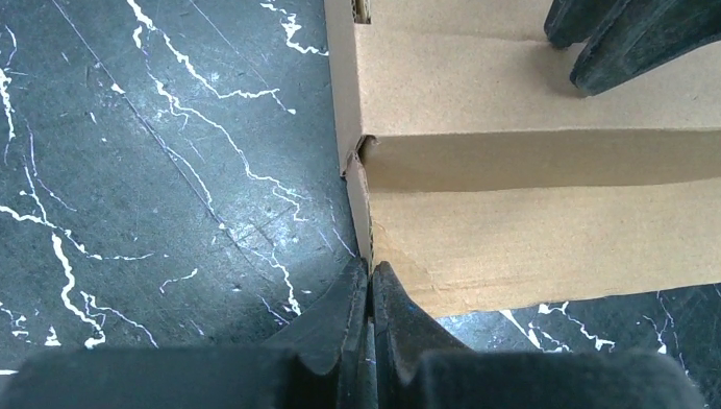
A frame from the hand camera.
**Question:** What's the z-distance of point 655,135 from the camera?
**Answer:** 13.3 centimetres

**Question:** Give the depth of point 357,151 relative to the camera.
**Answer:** 12.8 centimetres

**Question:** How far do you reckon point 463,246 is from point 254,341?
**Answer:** 8.1 centimetres

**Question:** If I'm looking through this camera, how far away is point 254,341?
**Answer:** 15.1 centimetres

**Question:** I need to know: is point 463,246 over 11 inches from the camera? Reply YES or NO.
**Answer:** NO

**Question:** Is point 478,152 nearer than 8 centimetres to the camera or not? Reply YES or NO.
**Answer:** NO

